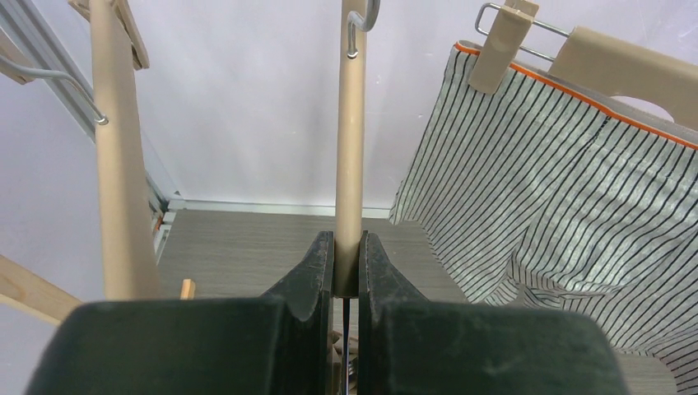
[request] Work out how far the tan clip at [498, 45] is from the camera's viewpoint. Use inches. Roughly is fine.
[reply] 9
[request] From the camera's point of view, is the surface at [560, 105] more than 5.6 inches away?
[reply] yes
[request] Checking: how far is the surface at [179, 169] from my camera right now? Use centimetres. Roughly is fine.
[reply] 65
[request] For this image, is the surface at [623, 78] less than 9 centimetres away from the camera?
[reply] no
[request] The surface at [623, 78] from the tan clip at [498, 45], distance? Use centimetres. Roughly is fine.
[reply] 7
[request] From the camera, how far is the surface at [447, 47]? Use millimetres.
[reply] 440
